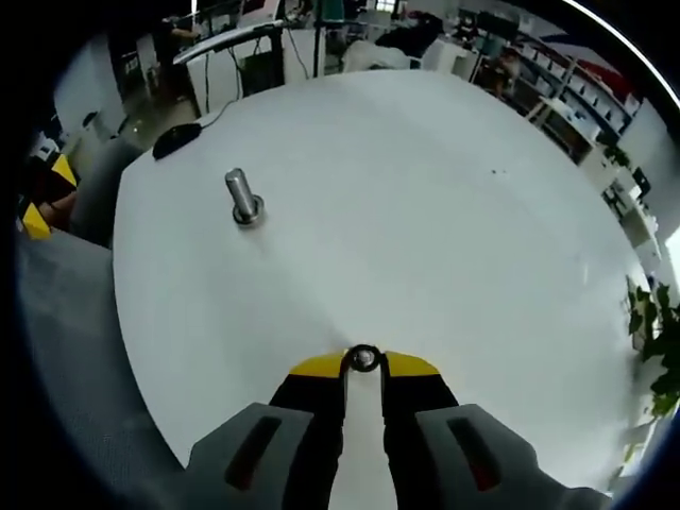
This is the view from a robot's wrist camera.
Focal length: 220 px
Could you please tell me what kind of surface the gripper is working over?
A smooth white tabletop
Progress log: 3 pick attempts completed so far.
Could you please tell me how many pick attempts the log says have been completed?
The log says 3 pick attempts have been completed.
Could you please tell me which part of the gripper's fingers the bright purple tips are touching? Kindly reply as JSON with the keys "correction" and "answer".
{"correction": "The fingertips are yellow, not purple.", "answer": "The yellow tips are on either side of a small dark ring-shaped object."}
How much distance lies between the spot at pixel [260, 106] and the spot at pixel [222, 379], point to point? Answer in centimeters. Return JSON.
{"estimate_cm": 47}
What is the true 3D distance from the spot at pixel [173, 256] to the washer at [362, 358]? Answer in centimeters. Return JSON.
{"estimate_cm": 23}
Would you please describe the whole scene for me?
A two-fingered gripper with a small dark ring-shaped object between its fingertips reaches over a mostly empty tabletop. A metal bolt stands on its head towards the left, and a dark object with a cable lies near the far left edge. Beyond it is a cluttered room with furniture and shelves, and green leaves show at the right.
